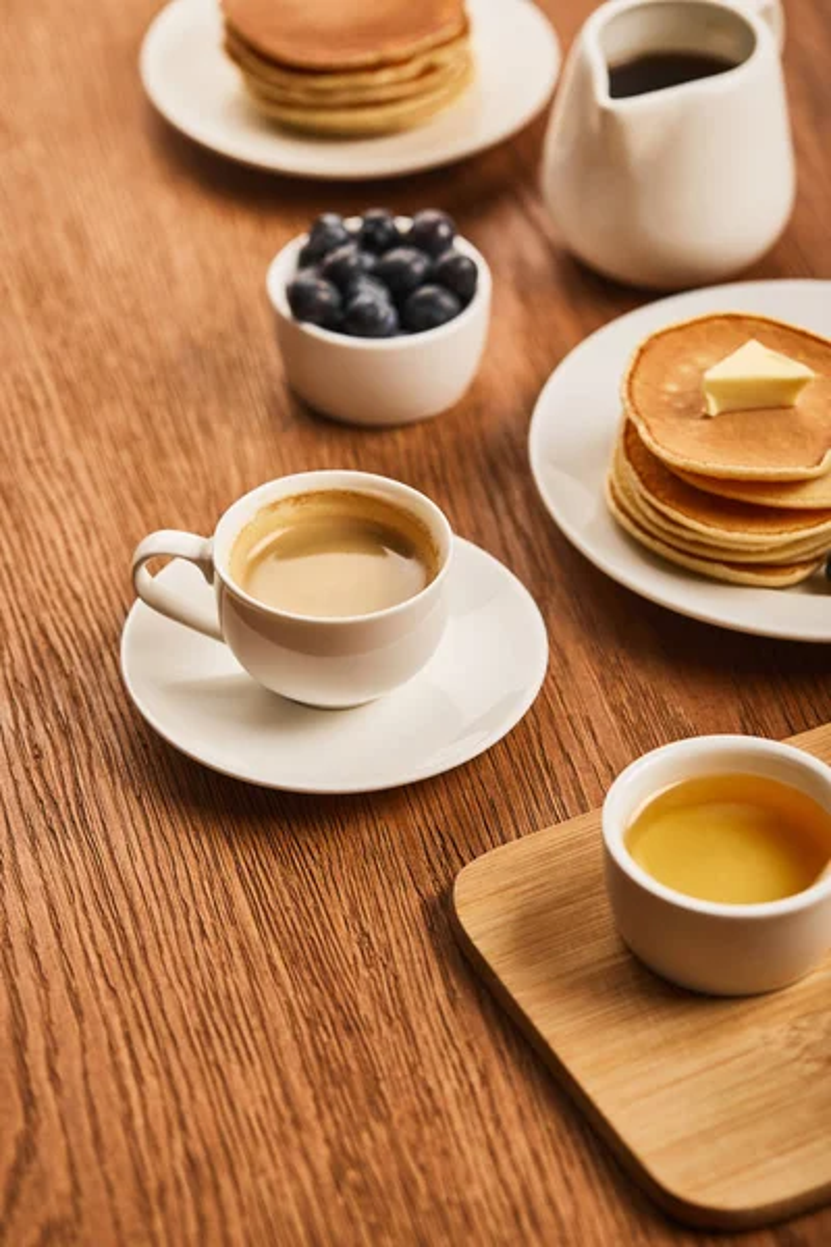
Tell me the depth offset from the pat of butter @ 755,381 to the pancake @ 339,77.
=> roughly 19.4cm
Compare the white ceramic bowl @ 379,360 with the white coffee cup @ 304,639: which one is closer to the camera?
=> the white coffee cup
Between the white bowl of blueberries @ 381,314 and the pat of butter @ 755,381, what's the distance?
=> roughly 15.1cm
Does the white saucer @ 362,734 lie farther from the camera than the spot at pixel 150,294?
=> no
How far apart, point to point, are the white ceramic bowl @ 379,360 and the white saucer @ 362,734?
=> roughly 18.5cm
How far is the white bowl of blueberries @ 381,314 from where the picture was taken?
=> roughly 97.5cm
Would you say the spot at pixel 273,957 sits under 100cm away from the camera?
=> yes
